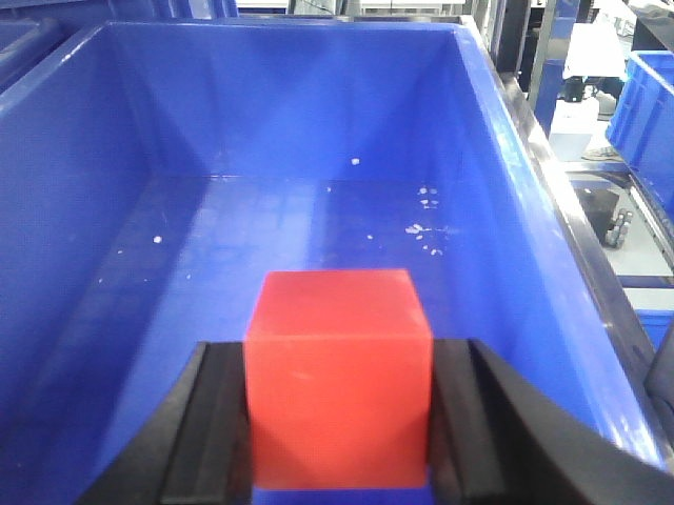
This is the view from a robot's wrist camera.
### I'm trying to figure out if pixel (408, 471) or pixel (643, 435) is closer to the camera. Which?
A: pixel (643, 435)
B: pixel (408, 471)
B: pixel (408, 471)

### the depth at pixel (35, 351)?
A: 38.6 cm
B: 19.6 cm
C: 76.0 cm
A: 38.6 cm

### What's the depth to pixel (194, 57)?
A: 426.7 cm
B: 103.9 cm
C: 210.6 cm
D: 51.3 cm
D: 51.3 cm

